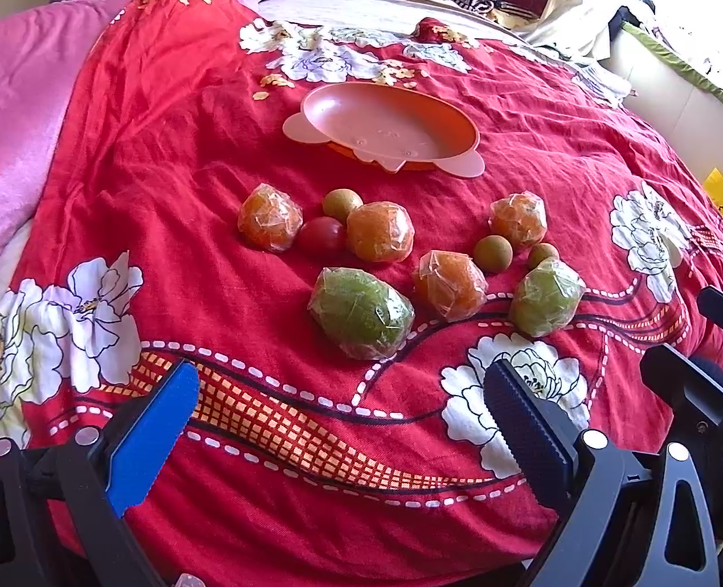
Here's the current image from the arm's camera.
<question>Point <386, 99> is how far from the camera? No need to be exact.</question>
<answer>roughly 31 cm</answer>
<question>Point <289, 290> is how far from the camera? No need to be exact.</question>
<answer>roughly 19 cm</answer>
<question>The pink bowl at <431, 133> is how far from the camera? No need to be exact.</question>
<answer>roughly 30 cm</answer>
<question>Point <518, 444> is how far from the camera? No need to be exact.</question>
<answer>roughly 9 cm</answer>
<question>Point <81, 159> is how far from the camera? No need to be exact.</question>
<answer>roughly 23 cm</answer>
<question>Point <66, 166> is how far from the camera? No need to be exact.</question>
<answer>roughly 22 cm</answer>
